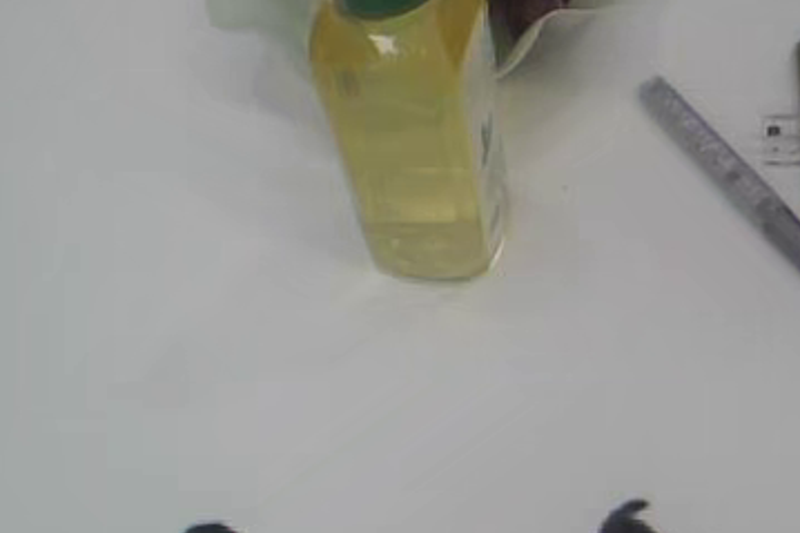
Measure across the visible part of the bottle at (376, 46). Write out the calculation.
True size: about 6.6 cm
Opposite edges: (310, 53), (489, 35)
Size in the image = sqrt((489 - 310)^2 + (53 - 35)^2) = 180 px
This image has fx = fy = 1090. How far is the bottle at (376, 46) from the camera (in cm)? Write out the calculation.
Depth = focal length * true size / size in the image = 1090 * 6.6 / 180 = 40.0 cm
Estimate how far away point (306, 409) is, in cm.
46.6
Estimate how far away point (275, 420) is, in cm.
46.6
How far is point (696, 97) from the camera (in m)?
0.53
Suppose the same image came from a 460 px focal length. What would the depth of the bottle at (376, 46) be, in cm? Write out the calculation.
Depth = focal length * true size / size in the image = 460 * 6.6 / 180 = 16.9 cm
